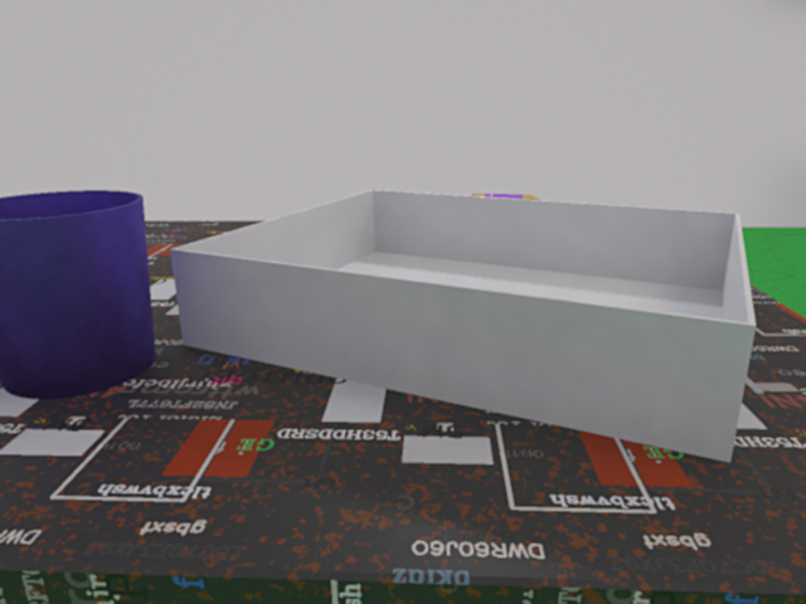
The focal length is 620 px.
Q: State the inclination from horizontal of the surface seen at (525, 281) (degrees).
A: 0
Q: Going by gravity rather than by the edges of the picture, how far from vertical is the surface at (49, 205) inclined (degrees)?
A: 4
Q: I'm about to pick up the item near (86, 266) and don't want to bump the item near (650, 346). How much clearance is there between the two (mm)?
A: 15
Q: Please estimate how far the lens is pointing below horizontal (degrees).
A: 19
